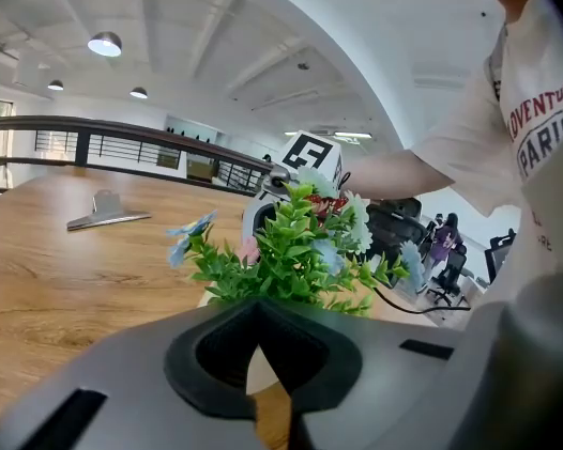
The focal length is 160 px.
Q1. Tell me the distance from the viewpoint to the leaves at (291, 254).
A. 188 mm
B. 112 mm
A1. B. 112 mm

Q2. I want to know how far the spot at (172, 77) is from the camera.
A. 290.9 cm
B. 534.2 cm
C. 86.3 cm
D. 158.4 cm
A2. A. 290.9 cm

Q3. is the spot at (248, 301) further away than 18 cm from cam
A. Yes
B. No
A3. B. No

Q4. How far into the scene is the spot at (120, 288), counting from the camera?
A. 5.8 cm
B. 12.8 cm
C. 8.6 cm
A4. B. 12.8 cm

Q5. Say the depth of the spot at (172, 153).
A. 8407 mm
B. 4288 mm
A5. B. 4288 mm

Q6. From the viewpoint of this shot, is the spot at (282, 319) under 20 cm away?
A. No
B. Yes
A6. B. Yes

